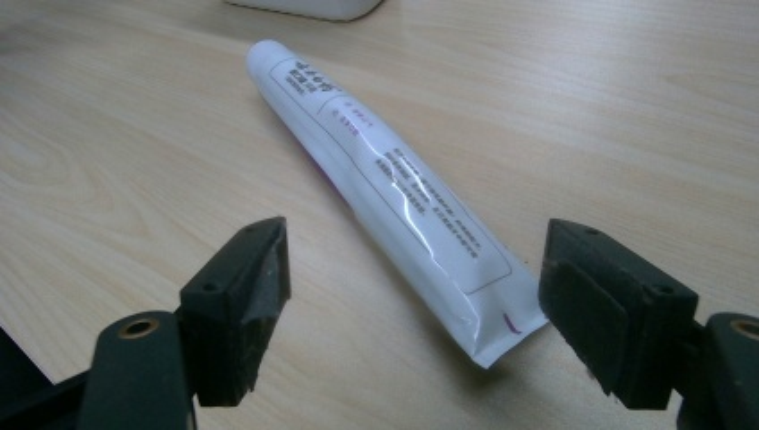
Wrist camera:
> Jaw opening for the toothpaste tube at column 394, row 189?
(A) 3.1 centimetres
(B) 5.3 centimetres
(A) 3.1 centimetres
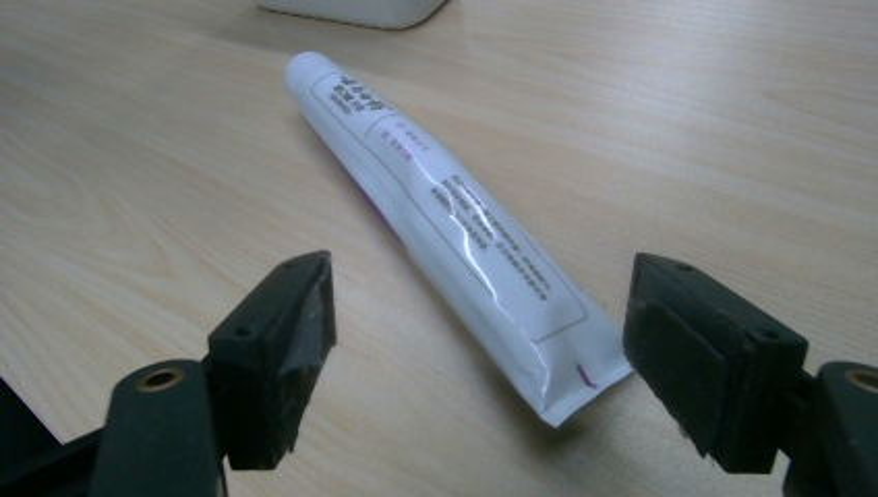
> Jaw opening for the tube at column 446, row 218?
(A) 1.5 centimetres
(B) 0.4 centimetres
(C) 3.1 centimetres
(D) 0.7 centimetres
(C) 3.1 centimetres
